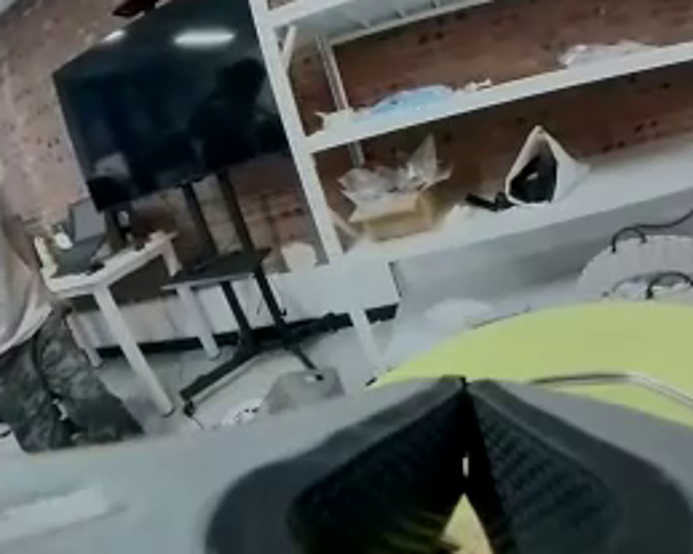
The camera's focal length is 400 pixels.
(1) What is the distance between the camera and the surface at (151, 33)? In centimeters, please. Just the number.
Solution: 151.7
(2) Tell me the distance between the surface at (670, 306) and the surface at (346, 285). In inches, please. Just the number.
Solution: 45.4
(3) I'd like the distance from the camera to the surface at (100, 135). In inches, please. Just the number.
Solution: 72.3
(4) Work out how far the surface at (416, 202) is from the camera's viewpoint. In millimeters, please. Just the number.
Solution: 1339
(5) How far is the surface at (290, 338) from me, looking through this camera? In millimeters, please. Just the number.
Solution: 2171
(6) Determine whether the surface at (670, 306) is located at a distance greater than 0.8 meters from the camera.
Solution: No.
